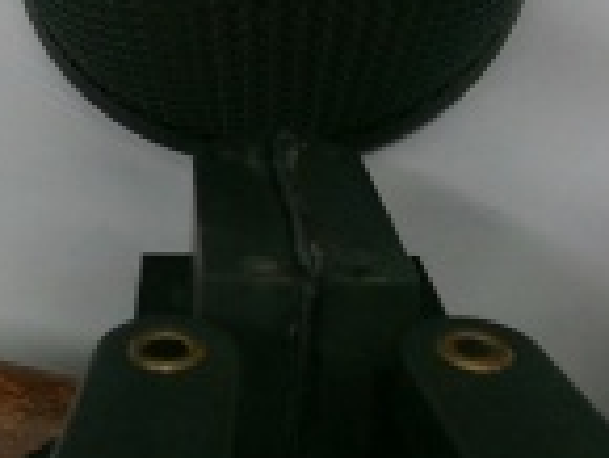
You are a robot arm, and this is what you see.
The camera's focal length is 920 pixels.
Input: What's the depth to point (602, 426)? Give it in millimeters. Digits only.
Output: 65
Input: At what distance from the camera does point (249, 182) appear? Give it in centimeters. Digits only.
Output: 9.1
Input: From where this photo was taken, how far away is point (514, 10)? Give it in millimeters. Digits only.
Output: 137
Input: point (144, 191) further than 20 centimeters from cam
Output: No.
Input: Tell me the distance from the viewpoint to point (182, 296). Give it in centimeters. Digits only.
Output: 8.4
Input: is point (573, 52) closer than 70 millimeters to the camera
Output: No.
